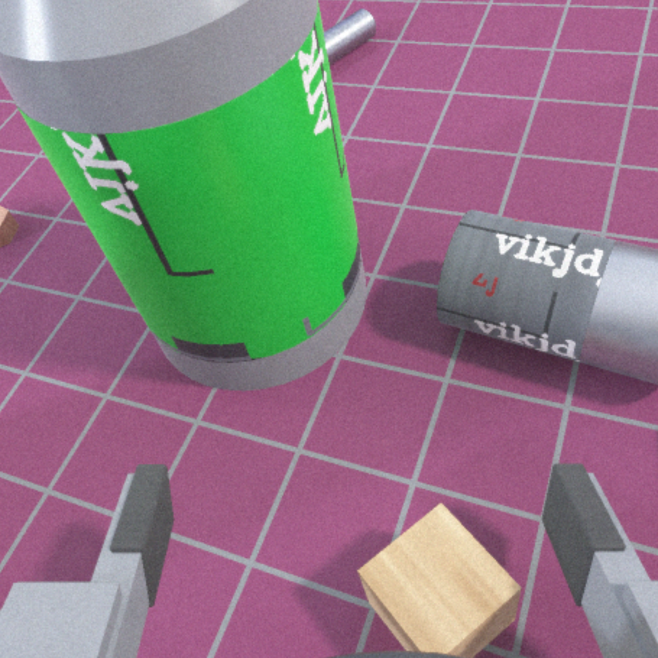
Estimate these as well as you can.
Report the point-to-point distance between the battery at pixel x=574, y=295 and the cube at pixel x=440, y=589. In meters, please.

0.077 m

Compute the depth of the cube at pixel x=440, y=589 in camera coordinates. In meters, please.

0.141 m

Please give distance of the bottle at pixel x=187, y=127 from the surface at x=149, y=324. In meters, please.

0.078 m

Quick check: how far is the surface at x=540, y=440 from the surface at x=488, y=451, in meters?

0.014 m

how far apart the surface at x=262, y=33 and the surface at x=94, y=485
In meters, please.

0.129 m

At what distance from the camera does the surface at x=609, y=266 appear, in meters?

0.171 m

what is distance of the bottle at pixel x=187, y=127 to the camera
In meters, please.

0.132 m

